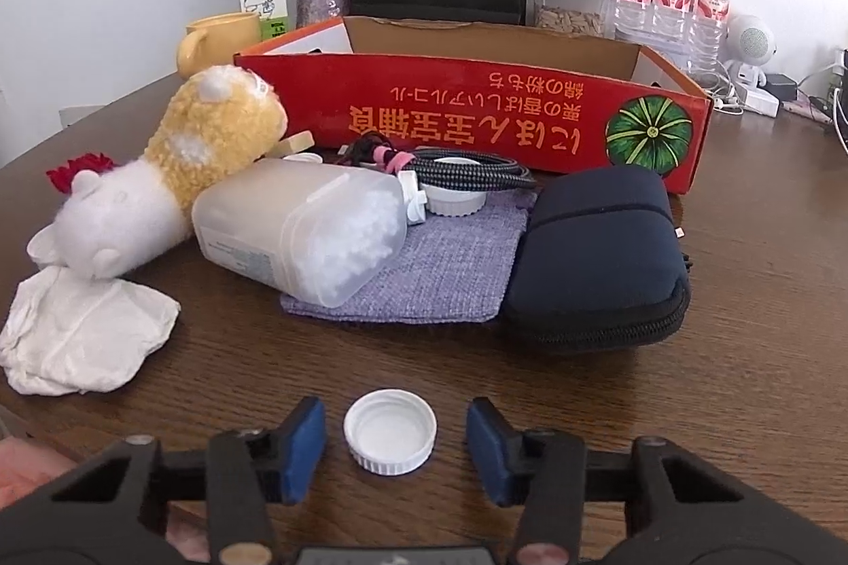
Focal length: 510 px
Q1. Which way, left or right, should the view swing so the shot moves off the small white cap near (389, 428) and onto the dark pouch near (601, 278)?
A1. Right.

Q2. To widen the gap between the dark pouch and the small white cap near (389, 428), which way in the picture should the dark pouch be slid, left or right?
A2. Right.

Q3. If you stood beside the camera facing the same way as the lens, which side is the plush toy on, right or left?
A3. Left.

Q4. If the camera pans steadily, which direction, right or left, makes the plush toy drop out of view soonest?
A4. Right.

